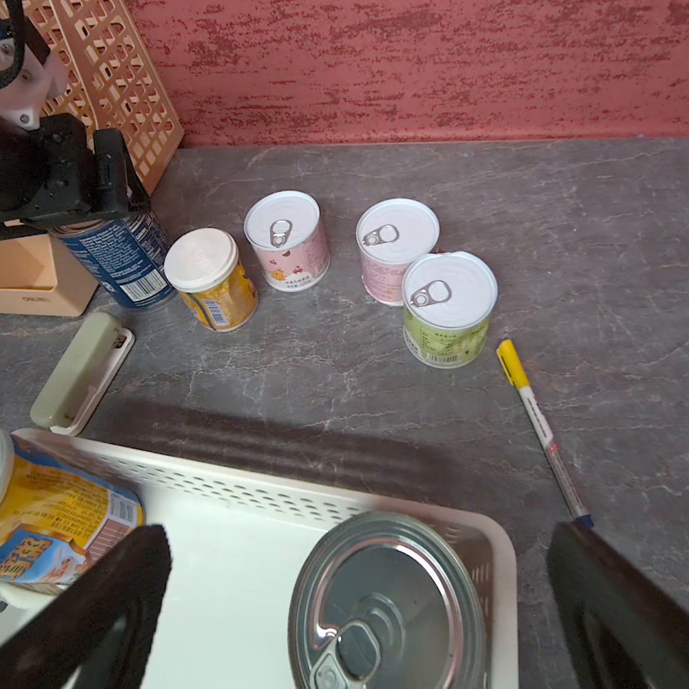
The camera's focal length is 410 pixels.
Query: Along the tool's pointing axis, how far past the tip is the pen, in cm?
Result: 23.8 centimeters
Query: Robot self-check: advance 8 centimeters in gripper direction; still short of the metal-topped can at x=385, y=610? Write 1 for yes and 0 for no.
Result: 0
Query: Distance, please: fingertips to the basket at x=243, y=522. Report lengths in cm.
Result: 25.3 centimeters
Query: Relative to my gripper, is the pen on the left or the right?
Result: right
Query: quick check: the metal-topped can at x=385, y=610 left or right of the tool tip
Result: right
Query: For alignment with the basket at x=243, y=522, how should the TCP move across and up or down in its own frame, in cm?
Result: left 8.5 centimeters, then down 18.4 centimeters
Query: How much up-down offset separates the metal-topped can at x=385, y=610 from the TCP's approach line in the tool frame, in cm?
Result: down 10.5 centimeters
